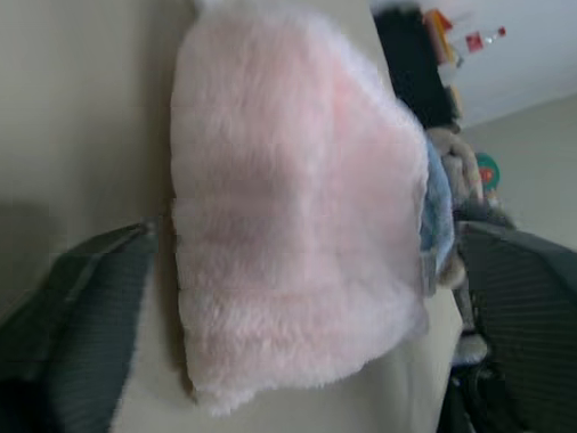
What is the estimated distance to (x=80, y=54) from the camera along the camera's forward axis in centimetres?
10.7

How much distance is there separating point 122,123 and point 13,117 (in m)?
0.028

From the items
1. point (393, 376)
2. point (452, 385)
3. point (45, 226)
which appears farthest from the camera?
point (452, 385)

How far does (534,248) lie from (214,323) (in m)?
0.068

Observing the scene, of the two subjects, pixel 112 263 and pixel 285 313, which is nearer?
pixel 112 263

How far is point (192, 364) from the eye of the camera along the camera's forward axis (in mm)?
107

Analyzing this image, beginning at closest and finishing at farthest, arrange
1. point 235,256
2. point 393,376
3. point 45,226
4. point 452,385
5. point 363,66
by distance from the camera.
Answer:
point 45,226, point 235,256, point 363,66, point 393,376, point 452,385

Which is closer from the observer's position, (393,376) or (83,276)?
(83,276)

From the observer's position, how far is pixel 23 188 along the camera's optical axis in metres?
0.085

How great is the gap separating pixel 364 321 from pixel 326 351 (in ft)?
0.067

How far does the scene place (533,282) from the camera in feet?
0.250

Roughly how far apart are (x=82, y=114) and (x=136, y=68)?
2.7cm

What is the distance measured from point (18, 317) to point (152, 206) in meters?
0.053

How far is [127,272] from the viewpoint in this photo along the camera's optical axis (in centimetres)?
8.2

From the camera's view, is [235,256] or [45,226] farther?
[235,256]

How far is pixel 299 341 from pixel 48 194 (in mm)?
68

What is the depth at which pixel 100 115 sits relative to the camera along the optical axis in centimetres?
10.6

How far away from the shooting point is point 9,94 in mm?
87

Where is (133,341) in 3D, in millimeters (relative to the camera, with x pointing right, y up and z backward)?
(-29, -24, -85)

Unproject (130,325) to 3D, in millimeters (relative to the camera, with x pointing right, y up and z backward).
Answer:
(-29, -20, -83)

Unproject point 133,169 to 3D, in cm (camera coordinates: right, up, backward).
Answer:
(-3.8, 1.2, -11.0)

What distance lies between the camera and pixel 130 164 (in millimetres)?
109

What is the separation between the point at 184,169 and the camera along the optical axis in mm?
114
